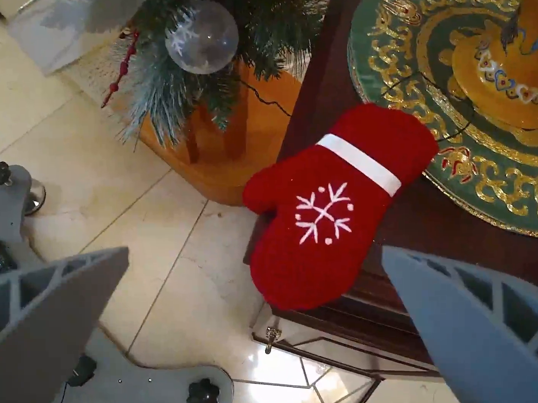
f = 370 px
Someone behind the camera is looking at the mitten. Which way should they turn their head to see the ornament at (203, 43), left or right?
Left
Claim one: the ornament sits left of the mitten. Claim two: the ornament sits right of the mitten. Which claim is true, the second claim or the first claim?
The first claim
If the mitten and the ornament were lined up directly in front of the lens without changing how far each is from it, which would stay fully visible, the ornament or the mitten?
The mitten
